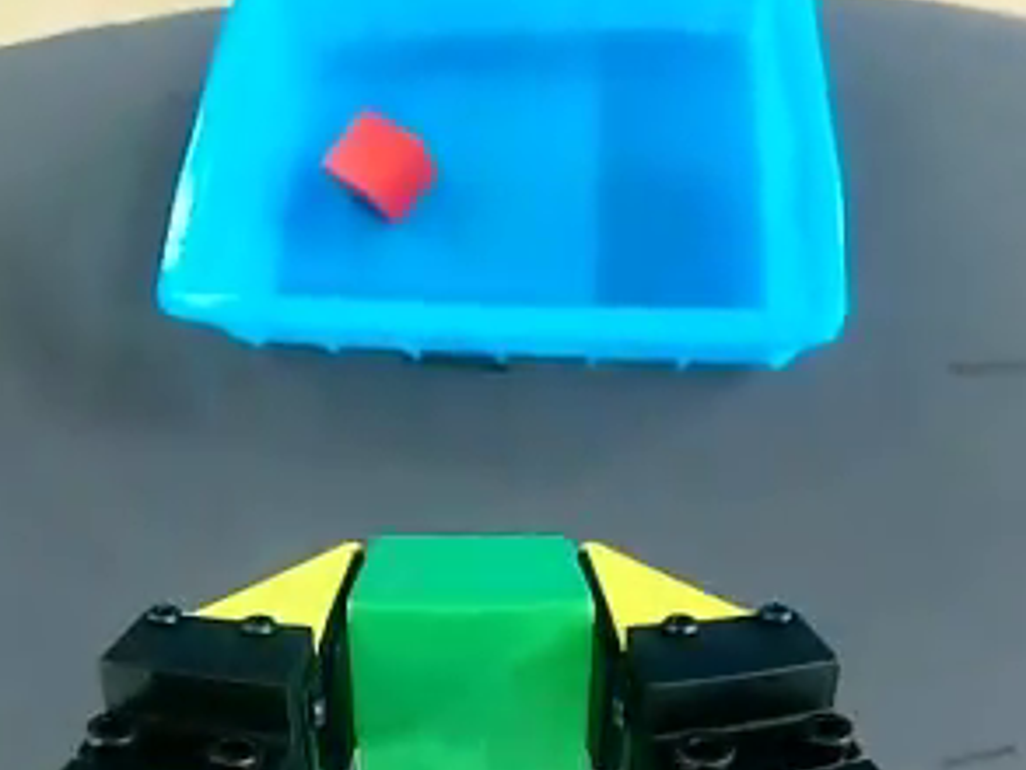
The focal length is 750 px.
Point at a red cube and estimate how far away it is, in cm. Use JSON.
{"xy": [379, 162], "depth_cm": 28.7}
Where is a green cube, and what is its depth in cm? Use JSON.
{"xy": [470, 684], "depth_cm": 8.9}
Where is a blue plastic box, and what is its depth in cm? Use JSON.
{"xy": [505, 320], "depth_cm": 21.9}
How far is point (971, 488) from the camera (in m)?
0.24
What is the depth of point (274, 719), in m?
0.07
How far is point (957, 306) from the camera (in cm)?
26.3
